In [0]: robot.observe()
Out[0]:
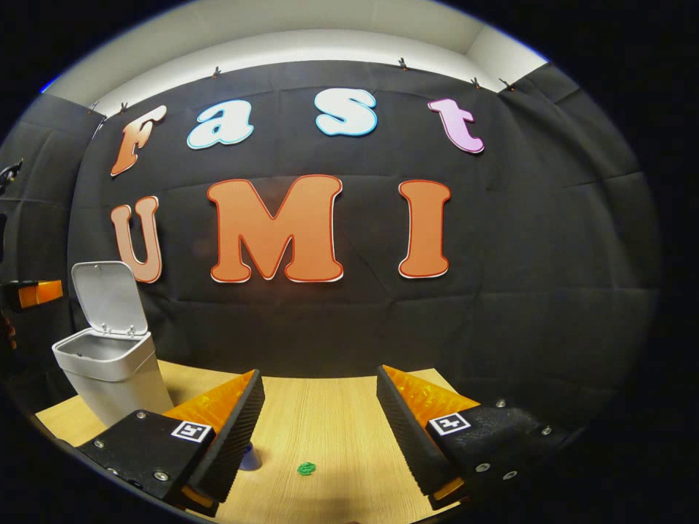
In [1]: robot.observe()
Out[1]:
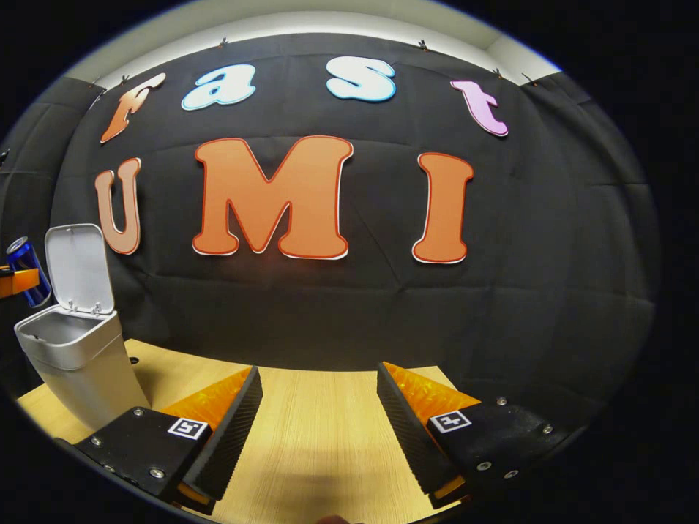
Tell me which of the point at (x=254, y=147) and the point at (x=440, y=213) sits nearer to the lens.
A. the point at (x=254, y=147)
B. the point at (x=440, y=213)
A.

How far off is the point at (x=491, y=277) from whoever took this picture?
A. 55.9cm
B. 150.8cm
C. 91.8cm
A.

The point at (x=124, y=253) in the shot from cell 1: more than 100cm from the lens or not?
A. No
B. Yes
A.

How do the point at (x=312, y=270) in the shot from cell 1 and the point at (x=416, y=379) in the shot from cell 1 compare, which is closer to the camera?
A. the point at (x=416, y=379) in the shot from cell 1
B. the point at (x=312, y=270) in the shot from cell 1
A.

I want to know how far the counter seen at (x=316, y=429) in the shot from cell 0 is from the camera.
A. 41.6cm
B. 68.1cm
A.

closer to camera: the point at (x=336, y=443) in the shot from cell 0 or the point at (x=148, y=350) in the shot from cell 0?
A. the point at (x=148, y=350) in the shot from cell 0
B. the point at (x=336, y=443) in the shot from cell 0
A.

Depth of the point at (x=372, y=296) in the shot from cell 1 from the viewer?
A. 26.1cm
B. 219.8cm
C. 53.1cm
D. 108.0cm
C.

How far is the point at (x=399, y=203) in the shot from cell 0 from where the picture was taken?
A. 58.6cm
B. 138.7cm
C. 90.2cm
A.

